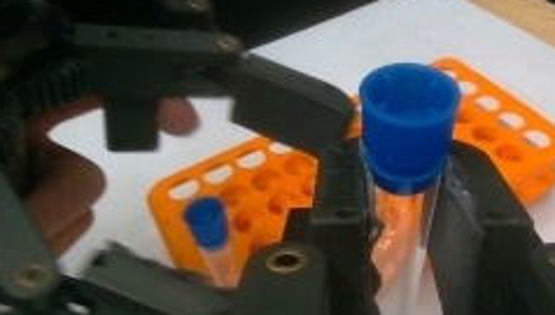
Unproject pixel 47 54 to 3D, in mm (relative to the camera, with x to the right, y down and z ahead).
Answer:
(-66, -30, 158)

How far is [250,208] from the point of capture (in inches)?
11.66

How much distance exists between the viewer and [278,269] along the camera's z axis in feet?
0.22

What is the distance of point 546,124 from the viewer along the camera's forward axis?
12.00 inches

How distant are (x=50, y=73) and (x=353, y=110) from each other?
3.54 inches

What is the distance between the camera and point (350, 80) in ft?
1.49

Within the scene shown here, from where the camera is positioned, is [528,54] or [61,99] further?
[528,54]

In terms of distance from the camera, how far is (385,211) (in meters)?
0.08

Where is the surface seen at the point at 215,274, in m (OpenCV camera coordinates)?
(-0.026, 0.052, 0.231)

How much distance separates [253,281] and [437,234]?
38 millimetres

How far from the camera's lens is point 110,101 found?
0.562 feet

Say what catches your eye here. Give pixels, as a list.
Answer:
- clear test tube (399,250)

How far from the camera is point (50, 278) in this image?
0.11 metres

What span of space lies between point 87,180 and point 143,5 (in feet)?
0.21

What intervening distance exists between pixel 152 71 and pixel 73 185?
0.05 m

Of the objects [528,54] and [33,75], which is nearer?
[33,75]

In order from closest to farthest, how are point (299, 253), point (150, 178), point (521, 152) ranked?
point (299, 253)
point (521, 152)
point (150, 178)

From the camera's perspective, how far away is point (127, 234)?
365mm
